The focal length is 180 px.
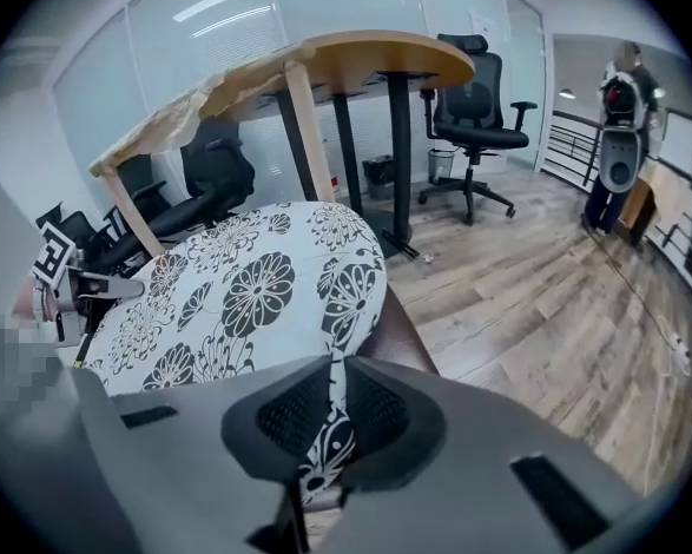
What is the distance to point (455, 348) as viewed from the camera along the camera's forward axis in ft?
1.760

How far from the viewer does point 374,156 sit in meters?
1.274

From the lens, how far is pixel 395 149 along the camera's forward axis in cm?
60.3

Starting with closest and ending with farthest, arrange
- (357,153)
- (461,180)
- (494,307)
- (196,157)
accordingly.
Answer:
1. (494,307)
2. (196,157)
3. (461,180)
4. (357,153)

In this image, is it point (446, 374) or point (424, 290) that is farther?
point (424, 290)

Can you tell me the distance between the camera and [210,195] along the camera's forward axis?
1.996ft

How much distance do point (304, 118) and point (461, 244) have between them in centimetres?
93.9

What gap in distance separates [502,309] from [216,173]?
1.638 metres

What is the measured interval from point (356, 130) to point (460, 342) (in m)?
1.493

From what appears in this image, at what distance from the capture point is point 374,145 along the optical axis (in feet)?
3.980

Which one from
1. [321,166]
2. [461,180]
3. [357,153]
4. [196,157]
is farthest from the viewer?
[357,153]

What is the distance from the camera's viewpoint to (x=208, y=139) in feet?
2.399

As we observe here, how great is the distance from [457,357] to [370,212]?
38.77 inches

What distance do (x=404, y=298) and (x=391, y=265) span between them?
0.617 feet

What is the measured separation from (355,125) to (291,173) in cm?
62.0

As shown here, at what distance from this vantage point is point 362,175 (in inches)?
52.23

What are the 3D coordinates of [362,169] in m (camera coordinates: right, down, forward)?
(0.139, -0.878, 1.301)

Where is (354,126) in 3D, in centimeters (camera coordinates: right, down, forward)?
(6.9, -113.2, 108.6)

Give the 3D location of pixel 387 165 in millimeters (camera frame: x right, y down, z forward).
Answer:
(305, -808, 1140)

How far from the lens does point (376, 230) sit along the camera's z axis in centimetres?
99.3

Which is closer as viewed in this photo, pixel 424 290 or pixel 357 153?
pixel 424 290

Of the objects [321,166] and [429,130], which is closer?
[321,166]

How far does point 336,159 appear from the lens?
48.70 inches
